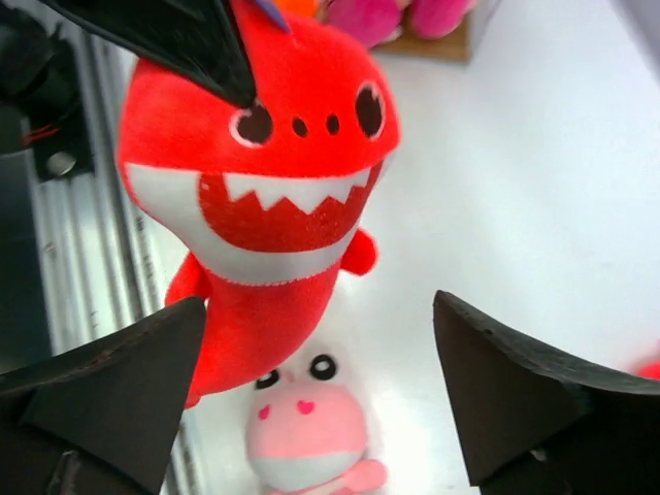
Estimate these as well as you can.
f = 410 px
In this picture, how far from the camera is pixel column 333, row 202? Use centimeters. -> 18.0
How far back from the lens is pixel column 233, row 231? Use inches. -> 6.9
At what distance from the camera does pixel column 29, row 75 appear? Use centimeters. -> 42.1
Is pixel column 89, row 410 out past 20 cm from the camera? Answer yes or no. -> no
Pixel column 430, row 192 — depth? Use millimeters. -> 501
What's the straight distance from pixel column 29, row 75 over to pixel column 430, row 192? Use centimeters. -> 45.8
